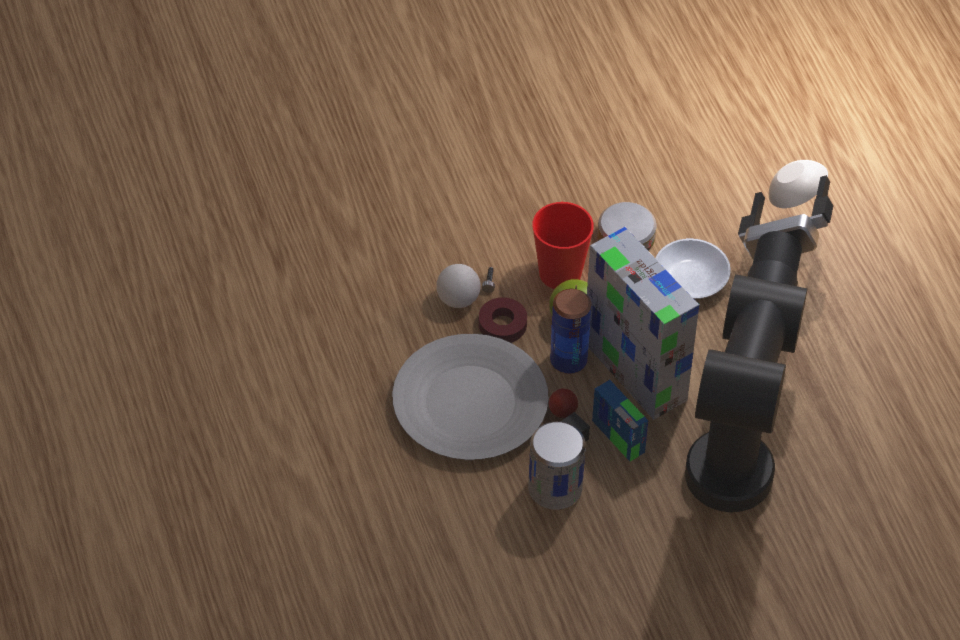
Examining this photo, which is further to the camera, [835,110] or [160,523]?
[835,110]

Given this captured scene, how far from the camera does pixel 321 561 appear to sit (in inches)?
140.55

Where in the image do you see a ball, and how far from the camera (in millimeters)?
(563, 403), 3689 millimeters

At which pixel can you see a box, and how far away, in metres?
(641, 322), 3.605 metres

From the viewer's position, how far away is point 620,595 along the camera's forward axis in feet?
11.62

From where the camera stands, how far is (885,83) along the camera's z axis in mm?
4118

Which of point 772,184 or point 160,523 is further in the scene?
point 772,184

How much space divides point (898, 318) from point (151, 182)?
44.03 inches

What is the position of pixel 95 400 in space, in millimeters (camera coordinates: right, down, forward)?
(-537, 112, 3729)

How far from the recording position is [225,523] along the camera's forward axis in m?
3.61

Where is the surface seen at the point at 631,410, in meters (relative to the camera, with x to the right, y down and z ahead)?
(0.206, 0.123, 3.634)

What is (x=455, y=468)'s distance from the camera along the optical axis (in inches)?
144.31

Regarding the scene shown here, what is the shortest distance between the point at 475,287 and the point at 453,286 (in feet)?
0.11

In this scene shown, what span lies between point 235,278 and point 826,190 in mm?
858

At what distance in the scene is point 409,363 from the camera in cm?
375.4

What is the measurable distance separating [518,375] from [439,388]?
0.370ft

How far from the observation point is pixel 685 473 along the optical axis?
3652 millimetres

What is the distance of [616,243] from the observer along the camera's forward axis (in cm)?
363.2
